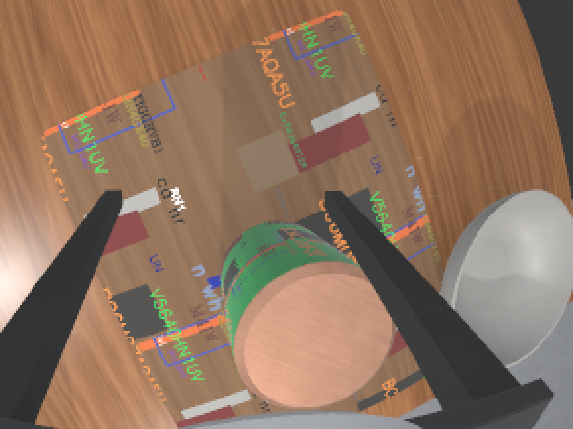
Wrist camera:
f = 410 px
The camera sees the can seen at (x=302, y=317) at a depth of 170 mm.
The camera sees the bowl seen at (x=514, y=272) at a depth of 325 mm.
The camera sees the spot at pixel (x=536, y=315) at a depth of 307 mm.
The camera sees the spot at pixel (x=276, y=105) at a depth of 263 mm.
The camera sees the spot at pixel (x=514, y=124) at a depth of 312 mm.
